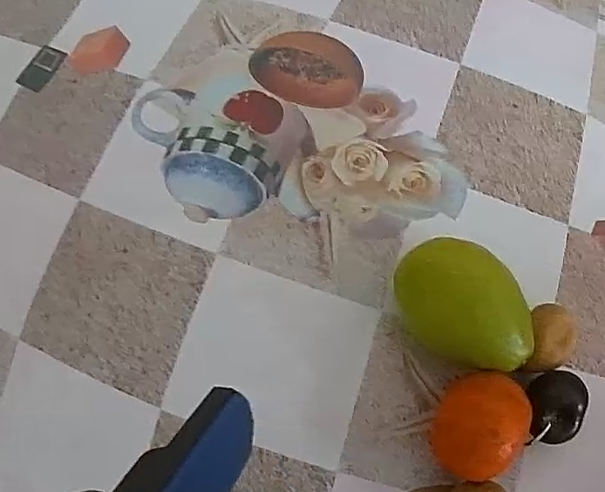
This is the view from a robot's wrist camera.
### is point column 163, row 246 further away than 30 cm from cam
No

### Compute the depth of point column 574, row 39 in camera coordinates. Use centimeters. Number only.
24.1

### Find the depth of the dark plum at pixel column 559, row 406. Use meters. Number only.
0.161

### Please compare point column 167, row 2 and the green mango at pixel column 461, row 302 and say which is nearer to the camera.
green mango at pixel column 461, row 302

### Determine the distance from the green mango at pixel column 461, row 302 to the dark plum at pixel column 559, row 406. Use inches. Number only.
2.0

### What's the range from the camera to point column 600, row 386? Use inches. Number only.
7.3

